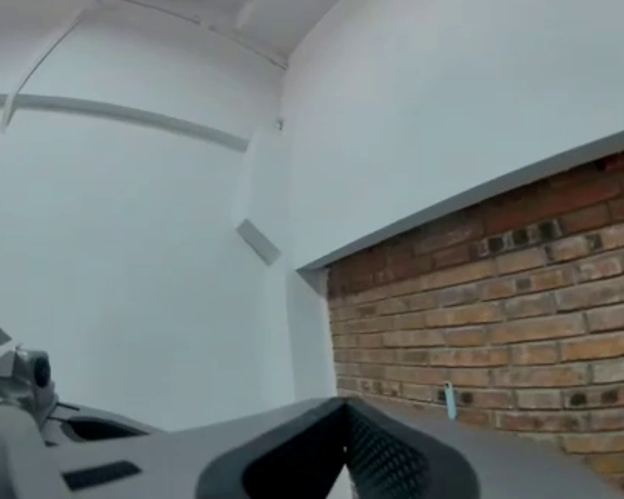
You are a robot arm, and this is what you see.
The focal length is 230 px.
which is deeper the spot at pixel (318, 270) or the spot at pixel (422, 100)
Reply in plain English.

Seen from the camera, of the spot at pixel (318, 270) and the spot at pixel (422, 100) the further one is the spot at pixel (318, 270).

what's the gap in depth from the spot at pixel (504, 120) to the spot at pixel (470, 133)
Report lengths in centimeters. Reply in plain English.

From the camera, the spot at pixel (470, 133) is more distant than the spot at pixel (504, 120) by 6.7 centimetres.

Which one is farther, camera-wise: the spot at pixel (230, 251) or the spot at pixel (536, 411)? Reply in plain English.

In this photo, of the spot at pixel (230, 251) and the spot at pixel (536, 411), the more distant one is the spot at pixel (230, 251).

